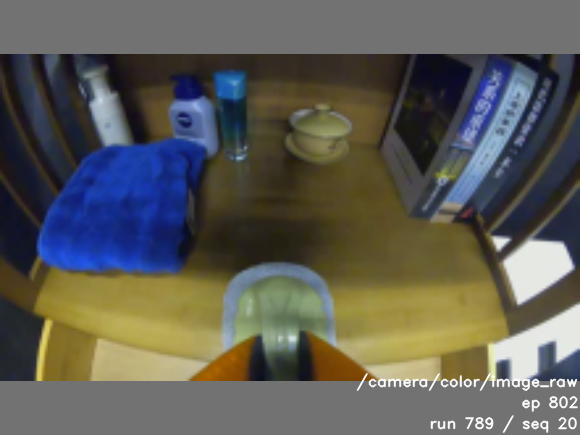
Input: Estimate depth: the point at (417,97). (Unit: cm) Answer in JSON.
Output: {"estimate_cm": 28.3}
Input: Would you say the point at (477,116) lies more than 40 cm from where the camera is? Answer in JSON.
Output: {"estimate": false}
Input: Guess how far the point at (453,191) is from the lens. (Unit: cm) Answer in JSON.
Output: {"estimate_cm": 26.7}
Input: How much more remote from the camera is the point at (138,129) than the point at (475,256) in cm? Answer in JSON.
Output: {"estimate_cm": 12.2}
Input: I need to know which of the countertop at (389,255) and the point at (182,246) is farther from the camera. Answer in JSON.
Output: {"estimate": "countertop at (389,255)"}
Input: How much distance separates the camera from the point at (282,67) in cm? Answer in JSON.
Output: {"estimate_cm": 31.8}
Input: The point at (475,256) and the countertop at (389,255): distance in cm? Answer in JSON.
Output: {"estimate_cm": 12.2}
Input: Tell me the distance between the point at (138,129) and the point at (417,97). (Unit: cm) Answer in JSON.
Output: {"estimate_cm": 43.6}
